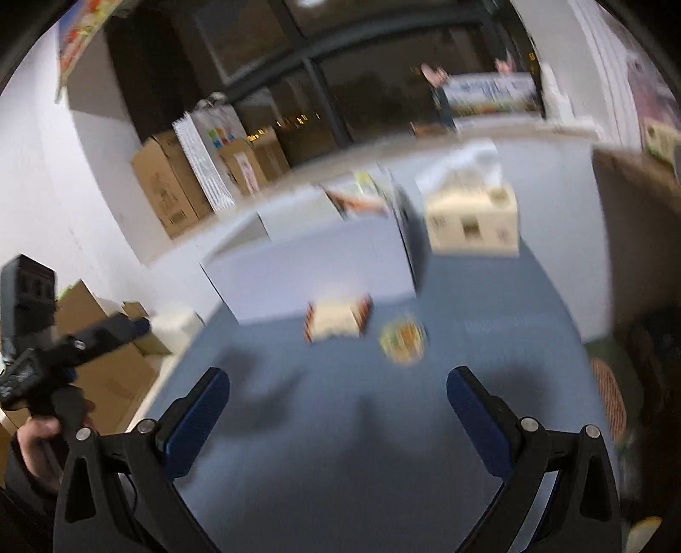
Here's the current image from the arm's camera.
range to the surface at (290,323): 36.5 centimeters
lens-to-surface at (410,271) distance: 29.5 centimeters
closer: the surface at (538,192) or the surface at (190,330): The surface at (538,192)
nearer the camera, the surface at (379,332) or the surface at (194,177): The surface at (379,332)
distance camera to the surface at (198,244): 66.3 centimeters
